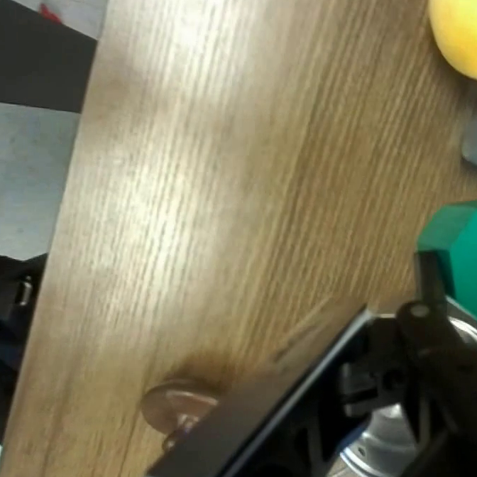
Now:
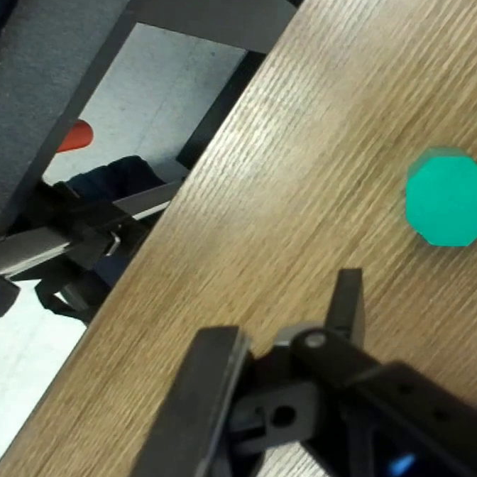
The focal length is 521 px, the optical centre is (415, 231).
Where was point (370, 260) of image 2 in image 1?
[267, 197]
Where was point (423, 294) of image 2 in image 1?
[326, 209]
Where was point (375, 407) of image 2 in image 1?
on the gripper
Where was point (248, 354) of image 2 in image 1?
on the gripper
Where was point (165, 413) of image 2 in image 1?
on the gripper
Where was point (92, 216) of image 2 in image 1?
out of view
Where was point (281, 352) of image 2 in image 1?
on the gripper
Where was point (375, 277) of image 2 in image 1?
[278, 210]
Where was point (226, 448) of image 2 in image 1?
on the gripper
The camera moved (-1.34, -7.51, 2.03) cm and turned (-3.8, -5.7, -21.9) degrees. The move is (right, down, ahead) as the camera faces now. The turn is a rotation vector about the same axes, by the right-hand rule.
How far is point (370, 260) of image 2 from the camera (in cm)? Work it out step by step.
In image 1: (267, 197)
Lens distortion: small
With the camera's turn undone = (267, 197) rotated by (3.8, 5.7, 21.9) degrees = (349, 121)
Disparity in y = 121 − 260 = -139 px
Pixels from centre = 121 − 231 = -110 px
Depth = (focal length × move down − pixels from centre × move ahead) / disparity = (521 × (-7.51) − (-110) × 2.03) / (-139) = (-3912.71 − (-223.3)) / (-139) = -3689.41 / (-139) = 26.5 cm
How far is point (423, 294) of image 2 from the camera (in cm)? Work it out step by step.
In image 1: (326, 209)
Lens distortion: small
With the camera's turn undone = (326, 209) rotated by (3.8, 5.7, 21.9) degrees = (398, 154)
Disparity in y = 154 − 294 = -140 px
Pixels from centre = 154 − 231 = -77 px
Depth = (focal length × move down − pixels from centre × move ahead) / disparity = (521 × (-7.51) − (-77) × 2.03) / (-140) = (-3912.71 − (-156.31)) / (-140) = -3756.4 / (-140) = 26.8 cm
